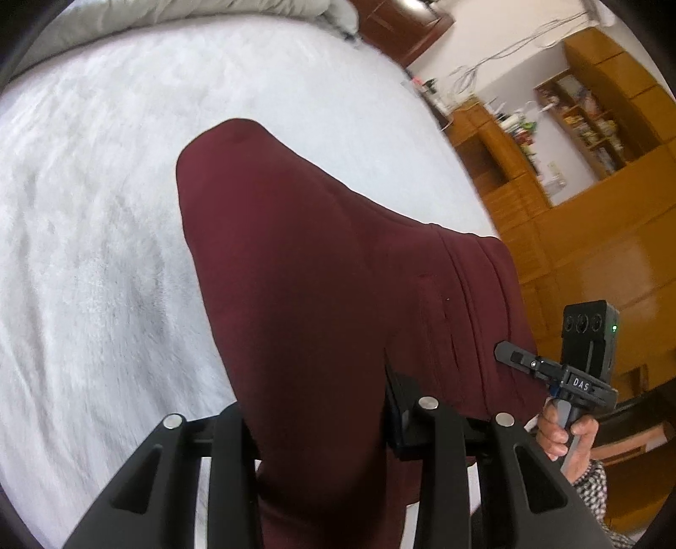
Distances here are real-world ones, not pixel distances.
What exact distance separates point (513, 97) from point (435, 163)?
2.092 meters

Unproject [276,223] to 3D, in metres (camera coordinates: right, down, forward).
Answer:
(-0.022, -0.023, 0.091)

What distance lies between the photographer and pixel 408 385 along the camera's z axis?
0.306 ft

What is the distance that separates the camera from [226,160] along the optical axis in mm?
100

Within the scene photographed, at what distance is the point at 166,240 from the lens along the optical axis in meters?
0.176

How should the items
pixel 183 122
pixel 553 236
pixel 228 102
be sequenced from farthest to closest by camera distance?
pixel 553 236 > pixel 228 102 > pixel 183 122

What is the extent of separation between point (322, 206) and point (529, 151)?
9.085ft

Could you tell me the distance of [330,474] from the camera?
7.0 cm

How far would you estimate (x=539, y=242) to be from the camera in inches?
51.00

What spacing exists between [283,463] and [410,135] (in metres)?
0.764

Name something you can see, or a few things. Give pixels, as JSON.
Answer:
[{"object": "bedding", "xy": [85, 211]}]

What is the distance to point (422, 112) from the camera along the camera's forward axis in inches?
35.29

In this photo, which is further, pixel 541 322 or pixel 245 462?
pixel 541 322

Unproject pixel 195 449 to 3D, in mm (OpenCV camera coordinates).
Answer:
(-46, 53, 63)

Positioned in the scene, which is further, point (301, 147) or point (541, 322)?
point (541, 322)

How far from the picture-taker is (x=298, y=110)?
14.41 inches

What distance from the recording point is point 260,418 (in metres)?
0.070

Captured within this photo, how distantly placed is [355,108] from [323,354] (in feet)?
1.972
